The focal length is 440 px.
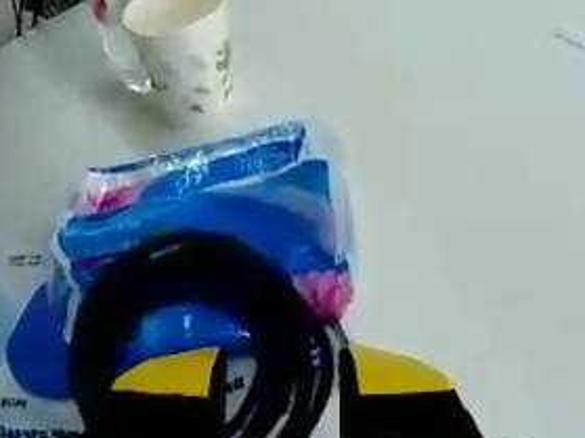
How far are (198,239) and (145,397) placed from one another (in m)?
0.101

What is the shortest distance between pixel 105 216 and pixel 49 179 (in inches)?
4.78

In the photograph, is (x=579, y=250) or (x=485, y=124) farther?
(x=485, y=124)

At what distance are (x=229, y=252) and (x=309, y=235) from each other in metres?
0.034

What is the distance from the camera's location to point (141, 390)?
9.3 centimetres

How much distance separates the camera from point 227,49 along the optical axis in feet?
0.836

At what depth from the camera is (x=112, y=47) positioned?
283mm

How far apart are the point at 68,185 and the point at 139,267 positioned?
122 millimetres

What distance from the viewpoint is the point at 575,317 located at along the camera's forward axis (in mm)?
184

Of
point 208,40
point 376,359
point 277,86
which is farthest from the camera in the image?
point 277,86

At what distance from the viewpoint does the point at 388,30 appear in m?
0.345

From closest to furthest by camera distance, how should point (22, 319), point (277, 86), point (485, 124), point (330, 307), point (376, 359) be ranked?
point (376, 359) < point (330, 307) < point (22, 319) < point (485, 124) < point (277, 86)

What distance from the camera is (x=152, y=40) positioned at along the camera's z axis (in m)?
0.219

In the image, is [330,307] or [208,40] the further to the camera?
[208,40]

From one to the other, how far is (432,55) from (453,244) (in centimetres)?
17.5

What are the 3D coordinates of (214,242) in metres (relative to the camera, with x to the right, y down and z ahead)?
(-0.033, 0.010, 0.187)

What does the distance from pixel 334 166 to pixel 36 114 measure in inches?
10.68

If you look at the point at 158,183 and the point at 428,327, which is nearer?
the point at 428,327

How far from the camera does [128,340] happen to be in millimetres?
177

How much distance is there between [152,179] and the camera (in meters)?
0.224

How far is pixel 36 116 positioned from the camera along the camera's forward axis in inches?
12.29

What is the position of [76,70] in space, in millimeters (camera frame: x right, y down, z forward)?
(-195, -130, 348)

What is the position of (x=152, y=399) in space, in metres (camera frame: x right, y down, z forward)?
(-0.031, 0.041, 0.090)
